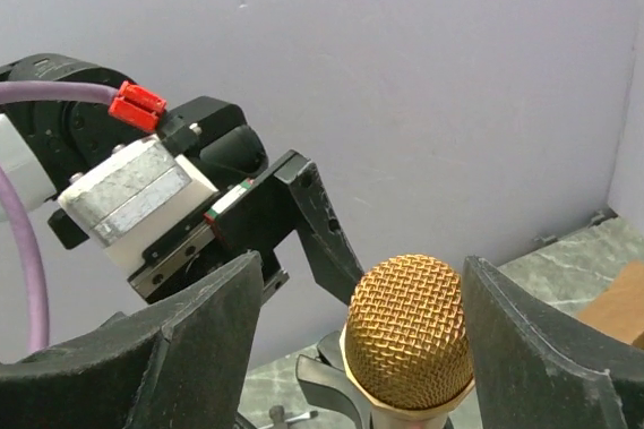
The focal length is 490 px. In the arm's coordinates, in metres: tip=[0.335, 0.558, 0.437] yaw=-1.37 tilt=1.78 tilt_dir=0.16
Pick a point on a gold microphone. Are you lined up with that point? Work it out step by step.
Gold microphone: at (408, 366)
Going straight down, the gripper lands at: (370, 299)
Gap right in the image: about 0.010 m
Gap up in the image: about -0.018 m
Image right, in the arm's axes = (cos(yaw), sin(yaw)) = (cos(-1.37), sin(-1.37)) = (0.199, -0.980)
Image up, in the arm's axes = (-sin(yaw), cos(yaw)) = (0.980, 0.199)
Move = gap right * image right + gap up * image up = 0.010 * (0.199, -0.980) + (-0.018) * (0.980, 0.199) = (-0.016, -0.013) m
Goal = tip + move = (0.335, 0.558) + (-0.016, -0.013) = (0.319, 0.545) m
Length of the move = sqrt((-0.016)^2 + (-0.013)^2) = 0.021 m
Lined up (within 0.02 m)? 0.021 >= 0.02, so no
